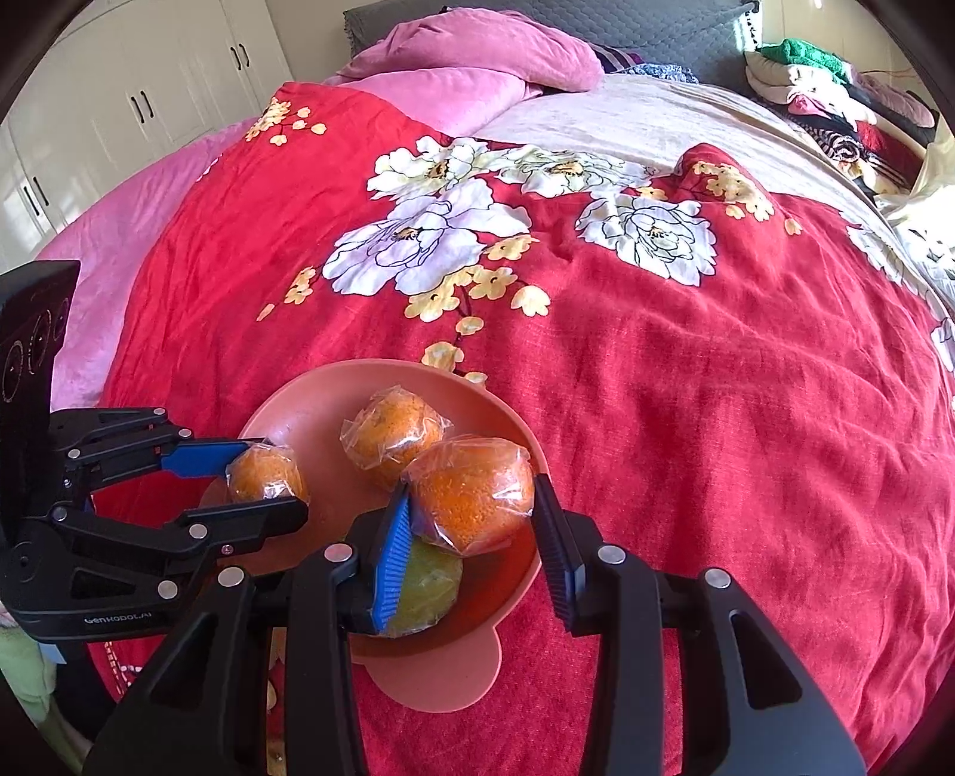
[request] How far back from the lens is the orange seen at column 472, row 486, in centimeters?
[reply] Depth: 10 cm.
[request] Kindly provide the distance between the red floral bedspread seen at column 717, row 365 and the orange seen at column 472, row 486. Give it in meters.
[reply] It's about 0.13 m.
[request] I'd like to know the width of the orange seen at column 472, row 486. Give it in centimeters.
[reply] Just about 3 cm.
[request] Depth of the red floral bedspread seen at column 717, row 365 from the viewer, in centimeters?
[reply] I'd say 15 cm.
